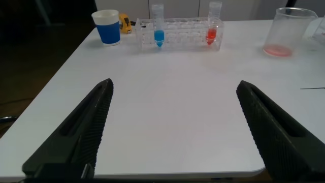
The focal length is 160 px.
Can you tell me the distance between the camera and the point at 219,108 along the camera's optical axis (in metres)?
0.296

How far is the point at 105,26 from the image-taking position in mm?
472

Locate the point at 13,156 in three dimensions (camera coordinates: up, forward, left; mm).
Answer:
(-96, 239, 215)

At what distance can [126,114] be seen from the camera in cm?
29.4

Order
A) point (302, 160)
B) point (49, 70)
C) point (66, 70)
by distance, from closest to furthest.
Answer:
point (302, 160) < point (66, 70) < point (49, 70)

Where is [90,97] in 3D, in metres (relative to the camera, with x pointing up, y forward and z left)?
(-0.004, 0.091, 0.038)

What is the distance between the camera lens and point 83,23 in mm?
2922

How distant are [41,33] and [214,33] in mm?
3155

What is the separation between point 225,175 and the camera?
213mm

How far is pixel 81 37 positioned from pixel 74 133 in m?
2.788

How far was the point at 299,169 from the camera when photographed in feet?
0.201

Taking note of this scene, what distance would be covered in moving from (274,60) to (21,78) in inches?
86.85

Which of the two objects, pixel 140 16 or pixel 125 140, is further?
pixel 140 16

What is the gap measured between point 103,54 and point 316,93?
1.666ft

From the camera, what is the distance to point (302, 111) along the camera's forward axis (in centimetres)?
28.6

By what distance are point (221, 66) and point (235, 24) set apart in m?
0.306

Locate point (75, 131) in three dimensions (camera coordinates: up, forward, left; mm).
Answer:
(-18, 74, 38)

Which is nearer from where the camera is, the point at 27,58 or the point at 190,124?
the point at 190,124

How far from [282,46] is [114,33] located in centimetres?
46.0

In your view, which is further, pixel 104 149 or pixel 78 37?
pixel 78 37

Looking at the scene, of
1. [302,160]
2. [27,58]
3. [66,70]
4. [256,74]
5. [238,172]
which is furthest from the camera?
[27,58]

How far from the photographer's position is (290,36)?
390 mm

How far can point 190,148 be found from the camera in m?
0.239
